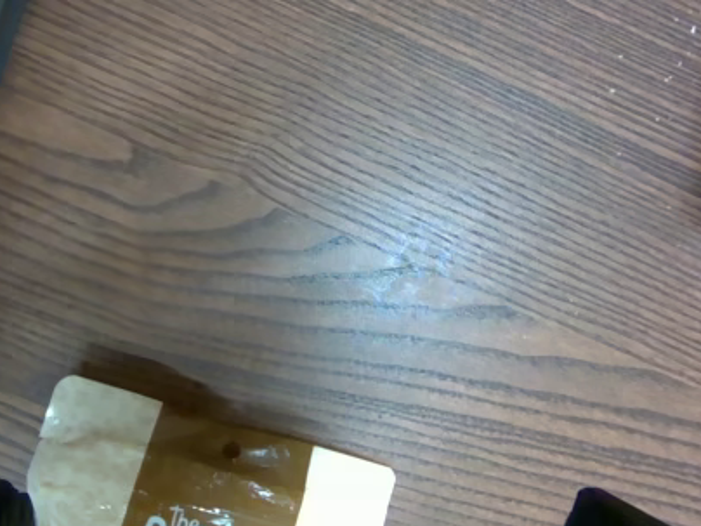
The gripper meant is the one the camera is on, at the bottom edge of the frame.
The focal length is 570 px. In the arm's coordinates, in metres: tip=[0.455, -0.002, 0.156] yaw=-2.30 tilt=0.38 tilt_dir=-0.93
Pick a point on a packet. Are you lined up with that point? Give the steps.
Packet: pixel (210, 519)
Spot straight below the gripper: (260, 359)
Offset right in the picture ≈ -0.020 m
Offset up in the picture ≈ -0.061 m
Picture right, in the arm's axes = (cos(yaw), sin(yaw)) = (cos(-2.30), sin(-2.30)) = (-0.666, -0.746)
Picture up, in the arm's axes = (-sin(yaw), cos(yaw)) = (0.746, -0.666)
Move = offset right × picture right + offset up × picture up = -0.020 × (-0.666, -0.746) + (-0.061) × (0.746, -0.666) = (-0.032, 0.056) m
Goal = tip + move = (0.455, -0.002) + (-0.032, 0.056) = (0.423, 0.054) m
Length of the move = √((-0.032)² + 0.056²) = 0.064 m
Lined up (within 0.02 m)? 0.064 ≥ 0.02, so no
